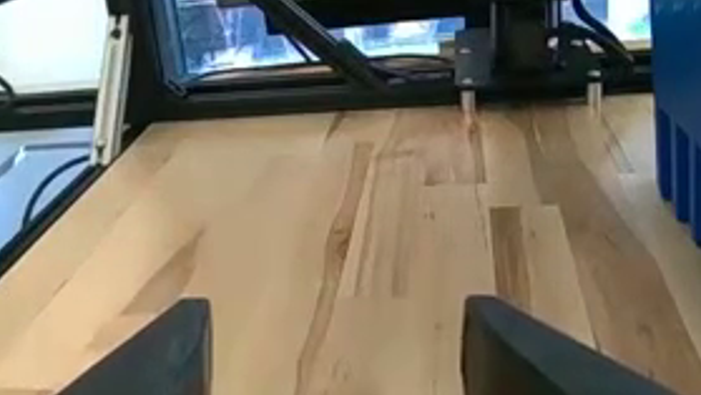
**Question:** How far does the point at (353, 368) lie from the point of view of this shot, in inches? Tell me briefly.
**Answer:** Estimated at 16.0 in.

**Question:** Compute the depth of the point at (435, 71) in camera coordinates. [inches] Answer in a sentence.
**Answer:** That's 31.6 in.

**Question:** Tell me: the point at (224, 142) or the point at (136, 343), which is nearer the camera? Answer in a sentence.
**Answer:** The point at (136, 343) is closer to the camera.

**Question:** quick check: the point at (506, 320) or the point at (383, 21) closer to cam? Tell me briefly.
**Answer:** The point at (506, 320), I think.

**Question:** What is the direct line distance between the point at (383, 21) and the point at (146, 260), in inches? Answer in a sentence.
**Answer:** It comes to 24.1 in.

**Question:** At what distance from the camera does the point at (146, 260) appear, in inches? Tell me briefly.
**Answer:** Estimated at 20.9 in.

